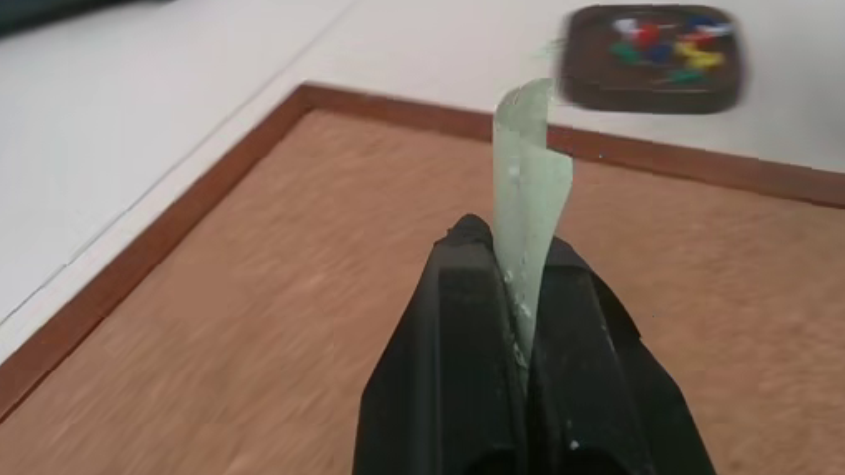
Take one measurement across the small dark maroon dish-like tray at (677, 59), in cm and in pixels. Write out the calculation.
Physical span ≈ 8.7 cm
Endpoints: (560, 59), (742, 59)
Span in the image = 742 − 560 = 182 px
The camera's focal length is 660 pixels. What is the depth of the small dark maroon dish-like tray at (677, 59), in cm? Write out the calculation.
Distance from the camera = focal length × physical span / span in the image = 660 × 8.7 / 182 = 31.5 cm
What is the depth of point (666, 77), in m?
0.312
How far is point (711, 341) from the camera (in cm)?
19.5
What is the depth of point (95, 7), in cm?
49.9
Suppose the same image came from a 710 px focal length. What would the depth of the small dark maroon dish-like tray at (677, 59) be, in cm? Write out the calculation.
Distance from the camera = focal length × physical span / span in the image = 710 × 8.7 / 182 = 33.9 cm
